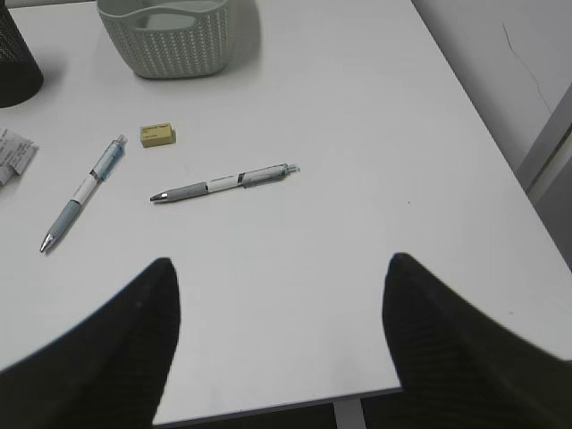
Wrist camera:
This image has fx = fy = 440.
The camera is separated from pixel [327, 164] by 44.7 cm.
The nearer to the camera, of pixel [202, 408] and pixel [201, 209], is pixel [202, 408].
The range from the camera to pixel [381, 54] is 55.7 cm.
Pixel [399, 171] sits 44.0 cm from the camera.
